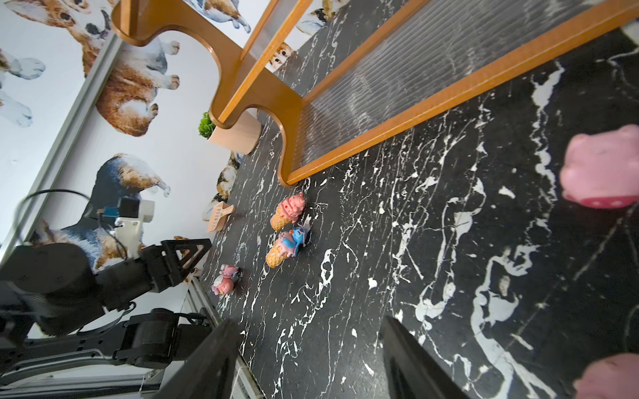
What side-to-side motion aligns the claw with the pink-topped ice-cream cone @ 287,211?
The sideways correction needed to align the end effector with the pink-topped ice-cream cone @ 287,211 is 39 mm left.
Along the approach axis only, how far from the fingertips to the blue-topped ice-cream cone @ 285,249?
Looking down the gripper's axis, the fingertips are behind the blue-topped ice-cream cone @ 285,249 by 199 mm.
which way to nudge the arm for the blue-topped ice-cream cone @ 285,249, left or right
To line up with the blue-topped ice-cream cone @ 285,249, the gripper must shift left.
Determine if the end effector, advanced 500 mm along its pointing direction, would still be short of the pink-topped ice-cream cone @ 287,211.
No
